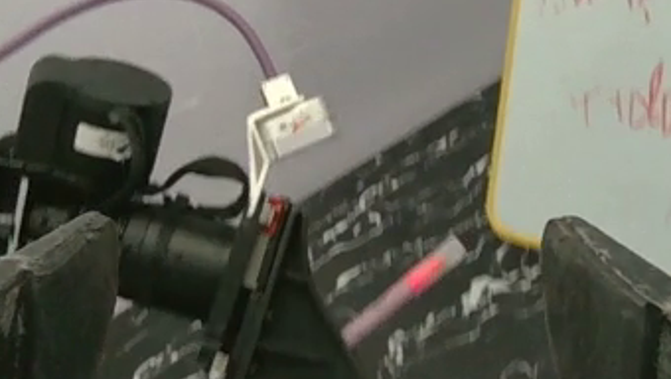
Between the point at (644, 149) and the point at (399, 285), the one that lies farther from the camera is the point at (399, 285).
Measured in 3D, the distance from the point at (598, 50) to the point at (150, 312) is 477 mm.
The depth of the point at (598, 50) is 628 mm.
The point at (399, 285) and the point at (644, 149) are 241 mm apart.
